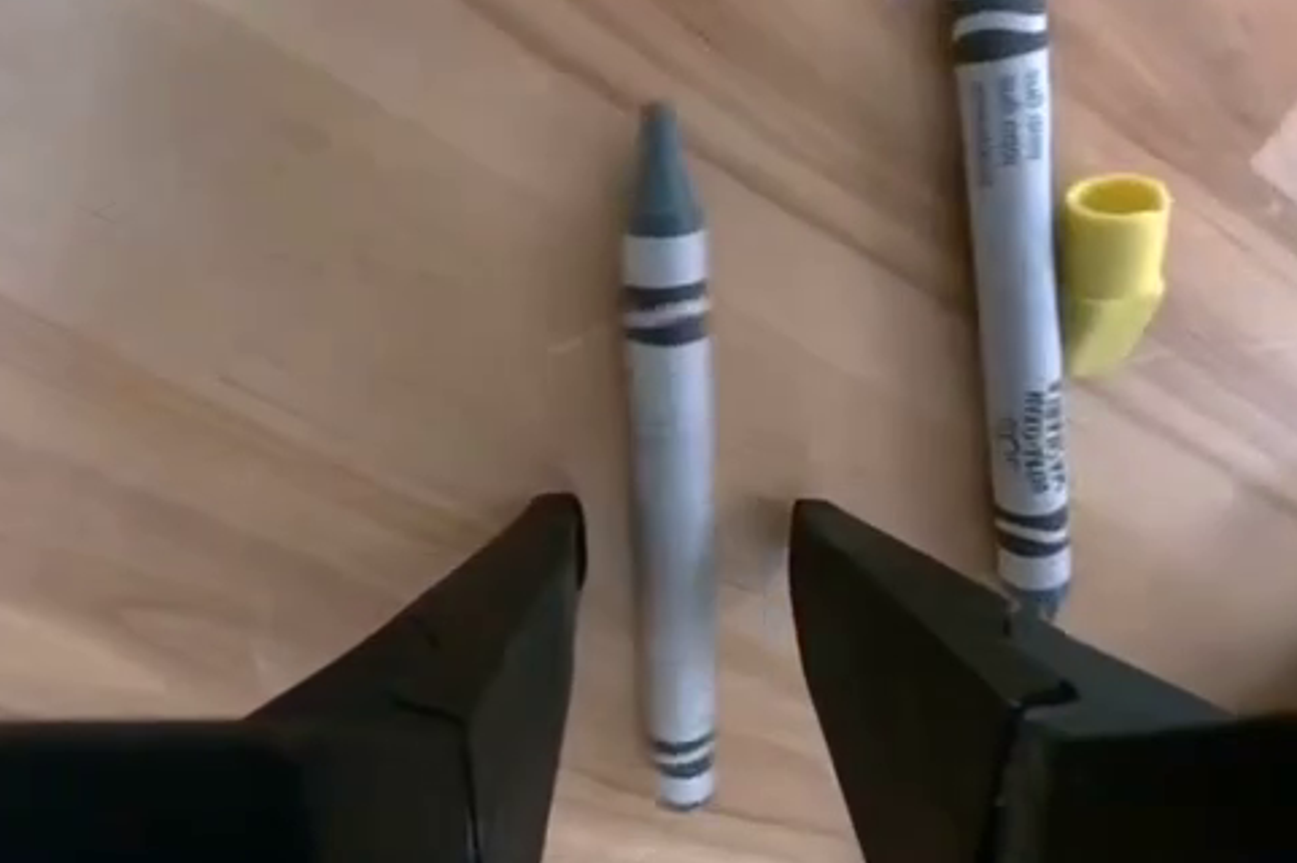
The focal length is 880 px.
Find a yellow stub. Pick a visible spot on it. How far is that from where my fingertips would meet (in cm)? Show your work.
Where the fingertips would meet: at (692, 533), depth ≈ 10.9 cm
Yellow stub: at (1112, 265), depth ≈ 8.7 cm
Ahead = object depth - fingertip depth = 8.7 - 10.9 = -2.2 cm
Right of the fingertips ≈ 4.0 cm
Down from the fingertips ≈ -3.0 cm
Distance = √(ahead² + right² + down²) = √((-2.2)² + 4.0² + (-3.0)²) = 5.5 cm
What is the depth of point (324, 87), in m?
0.078
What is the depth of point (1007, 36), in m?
0.081
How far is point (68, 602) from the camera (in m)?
0.093
